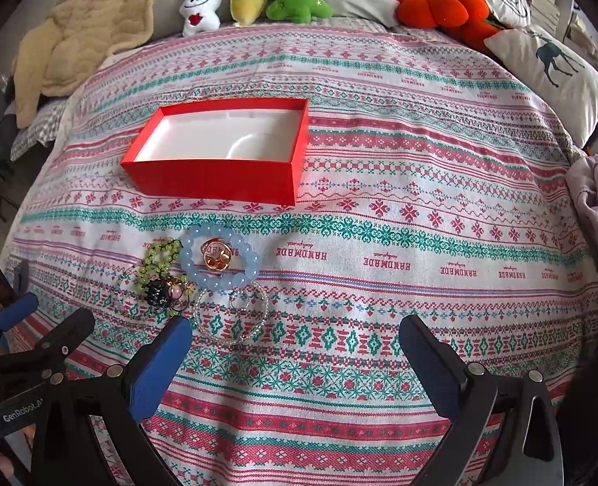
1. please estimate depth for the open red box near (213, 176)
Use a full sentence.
The picture puts the open red box near (213, 176) at a depth of 0.205 m.
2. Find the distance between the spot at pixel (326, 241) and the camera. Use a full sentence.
Seen from the camera, the spot at pixel (326, 241) lies at a depth of 0.205 m.
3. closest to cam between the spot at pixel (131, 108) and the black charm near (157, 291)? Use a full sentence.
Of the black charm near (157, 291) and the spot at pixel (131, 108), the one nearer the lens is the black charm near (157, 291).
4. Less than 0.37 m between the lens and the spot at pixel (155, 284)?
Yes
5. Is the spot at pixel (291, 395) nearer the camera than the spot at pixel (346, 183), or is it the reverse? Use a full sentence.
Looking at the spot at pixel (291, 395) and the spot at pixel (346, 183), what sits nearer the lens is the spot at pixel (291, 395).
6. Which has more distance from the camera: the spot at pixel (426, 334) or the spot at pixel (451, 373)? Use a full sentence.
Measured from the camera, the farther of the spot at pixel (451, 373) and the spot at pixel (426, 334) is the spot at pixel (426, 334).
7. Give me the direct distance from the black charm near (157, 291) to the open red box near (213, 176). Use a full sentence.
The black charm near (157, 291) and the open red box near (213, 176) sit about 0.113 m from each other.
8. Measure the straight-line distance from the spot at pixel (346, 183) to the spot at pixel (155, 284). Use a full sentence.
The spot at pixel (346, 183) and the spot at pixel (155, 284) sit about 0.205 m from each other.
